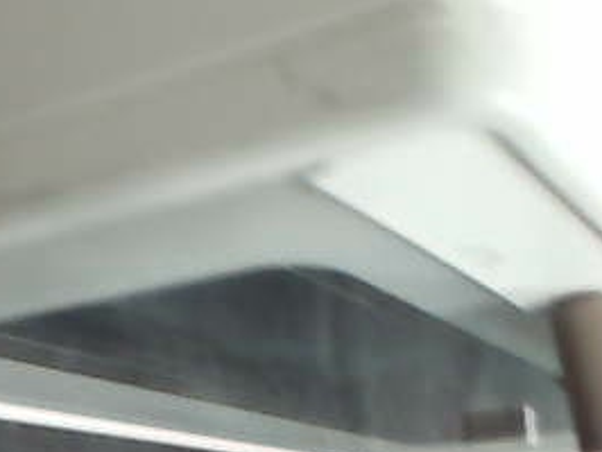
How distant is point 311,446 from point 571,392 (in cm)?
20.1

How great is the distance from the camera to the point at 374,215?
0.14m

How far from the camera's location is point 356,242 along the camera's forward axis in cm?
14.8

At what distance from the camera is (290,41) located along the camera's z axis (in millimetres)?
115

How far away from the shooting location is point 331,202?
5.14 inches

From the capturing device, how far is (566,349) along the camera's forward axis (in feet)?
0.57

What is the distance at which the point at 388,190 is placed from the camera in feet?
0.42

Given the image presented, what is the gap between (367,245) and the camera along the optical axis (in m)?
0.15

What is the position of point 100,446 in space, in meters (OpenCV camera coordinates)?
(-0.064, 0.071, 0.334)

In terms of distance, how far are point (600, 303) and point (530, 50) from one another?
0.246ft

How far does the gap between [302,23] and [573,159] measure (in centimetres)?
3.7

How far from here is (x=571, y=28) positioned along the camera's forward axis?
128 mm

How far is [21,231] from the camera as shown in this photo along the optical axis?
138 millimetres

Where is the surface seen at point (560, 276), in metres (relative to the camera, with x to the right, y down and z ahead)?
(0.042, 0.008, 0.164)

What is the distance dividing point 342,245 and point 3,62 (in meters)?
0.05

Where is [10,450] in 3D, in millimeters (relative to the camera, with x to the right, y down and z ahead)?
(-84, 66, 302)

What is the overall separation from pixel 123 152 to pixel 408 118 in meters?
0.04
